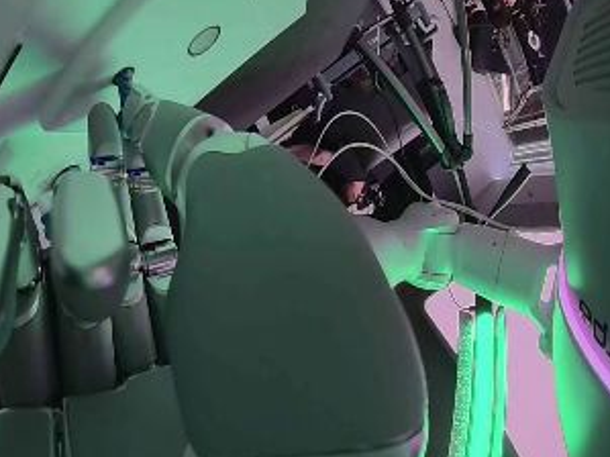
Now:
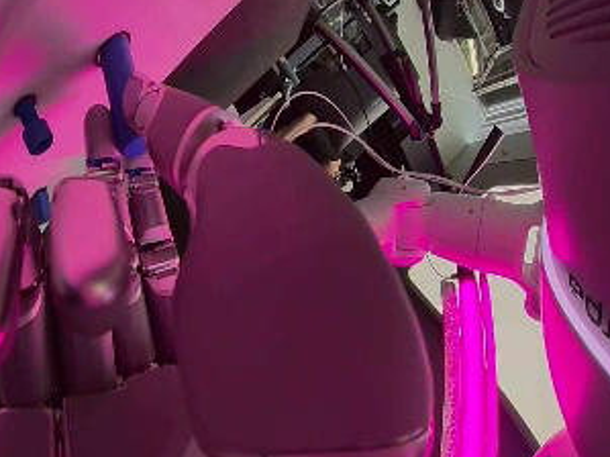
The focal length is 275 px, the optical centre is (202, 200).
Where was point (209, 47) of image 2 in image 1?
[268, 53]
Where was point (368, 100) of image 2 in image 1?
[402, 123]
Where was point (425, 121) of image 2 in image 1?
[456, 151]
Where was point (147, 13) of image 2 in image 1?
[235, 12]
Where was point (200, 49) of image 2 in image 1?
[262, 54]
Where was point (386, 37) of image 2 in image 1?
[423, 63]
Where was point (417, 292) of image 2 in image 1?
[431, 324]
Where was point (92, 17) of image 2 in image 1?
[197, 7]
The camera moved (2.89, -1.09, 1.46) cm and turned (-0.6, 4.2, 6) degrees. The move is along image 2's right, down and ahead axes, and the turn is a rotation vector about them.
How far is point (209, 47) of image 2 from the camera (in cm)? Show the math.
Match in image 1: (268, 53)
Lens distortion: too large to triangulate
Depth by eye ≈ 24.9 cm
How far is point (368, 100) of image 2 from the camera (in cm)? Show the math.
Match in image 1: (402, 123)
Lens distortion: too large to triangulate
Depth by eye ≈ 128.3 cm
